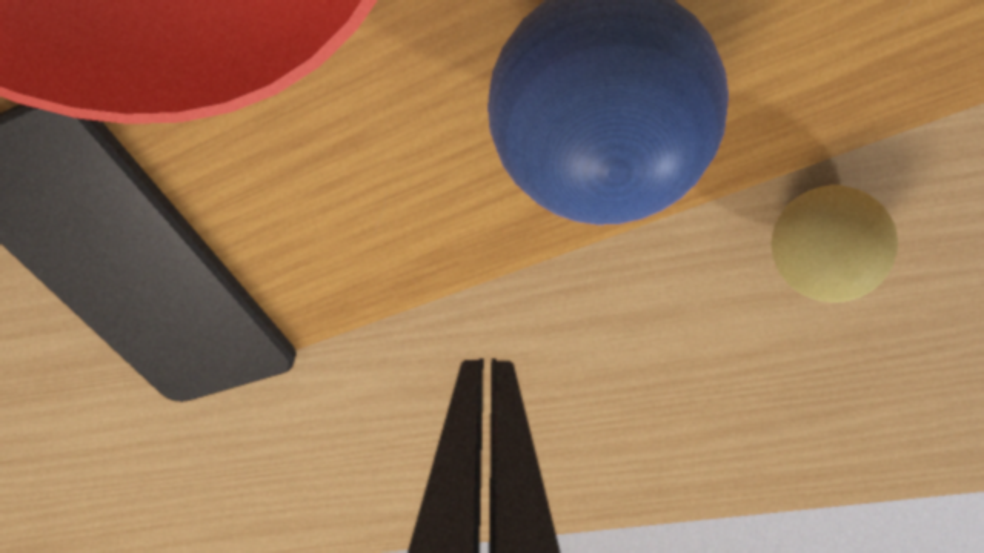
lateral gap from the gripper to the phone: 5 in left
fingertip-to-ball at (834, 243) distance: 7 in
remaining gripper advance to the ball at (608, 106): 4 in
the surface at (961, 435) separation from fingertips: 13 in
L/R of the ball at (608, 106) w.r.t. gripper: right
